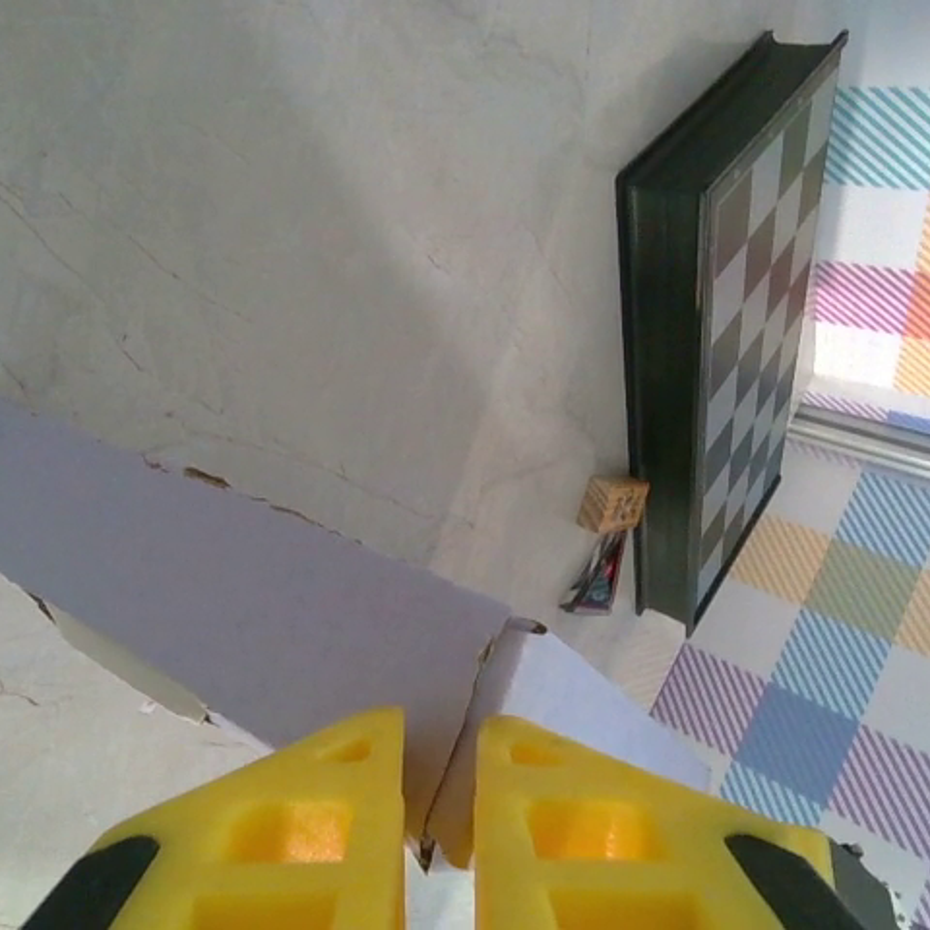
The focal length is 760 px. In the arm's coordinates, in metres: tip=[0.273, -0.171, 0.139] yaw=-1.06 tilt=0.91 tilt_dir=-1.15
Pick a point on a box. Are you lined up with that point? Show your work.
Box: at (250, 619)
Spot straight below the gripper: (27, 496)
Error right in the image ≈ 0.005 m
Error up in the image ≈ -0.003 m
Image right, in the arm's axes = (cos(yaw), sin(yaw)) = (cos(-1.06), sin(-1.06)) = (0.489, -0.872)
Image up, in the arm's axes = (-sin(yaw), cos(yaw)) = (0.872, 0.489)
Move = error right × image right + error up × image up = 0.005 × (0.489, -0.872) + (-0.003) × (0.872, 0.489) = (0.000, -0.006) m
New position = tip + move = (0.273, -0.171) + (0.000, -0.006) = (0.273, -0.177) m
Distance to move = √(0.000² + (-0.006)²) = 0.006 m
Lined up (within 0.02 m)? 0.006 < 0.02, so yes
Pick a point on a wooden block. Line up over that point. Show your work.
Wooden block: at (617, 502)
Spot straight below the gripper: (27, 496)
Error right in the image ≈ 0.304 m
Error up in the image ≈ -0.159 m
Image right, in the arm's axes = (cos(yaw), sin(yaw)) = (cos(-1.06), sin(-1.06)) = (0.489, -0.872)
Image up, in the arm's axes = (-sin(yaw), cos(yaw)) = (0.872, 0.489)
Move = error right × image right + error up × image up = 0.304 × (0.489, -0.872) + (-0.159) × (0.872, 0.489) = (0.010, -0.343) m
New position = tip + move = (0.273, -0.171) + (0.010, -0.343) = (0.283, -0.514) m
Distance to move = √(0.010² + (-0.343)²) = 0.343 m
Already lined up (within 0.02 m)? 0.343 ≥ 0.02, so no
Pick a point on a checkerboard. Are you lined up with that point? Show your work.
Checkerboard: at (762, 217)
Spot straight below the gripper: (27, 496)
Error right in the image ≈ 0.378 m
Error up in the image ≈ -0.009 m (measured in the arm's xy plane; from this camera angle, the point appears above the landing spot)
Image right, in the arm's axes = (cos(yaw), sin(yaw)) = (cos(-1.06), sin(-1.06)) = (0.489, -0.872)
Image up, in the arm's axes = (-sin(yaw), cos(yaw)) = (0.872, 0.489)
Move = error right × image right + error up × image up = 0.378 × (0.489, -0.872) + (-0.009) × (0.872, 0.489) = (0.177, -0.334) m
New position = tip + move = (0.273, -0.171) + (0.177, -0.334) = (0.450, -0.505) m
Distance to move = √(0.177² + (-0.334)²) = 0.378 m
Lined up (within 0.02 m)? 0.378 ≥ 0.02, so no
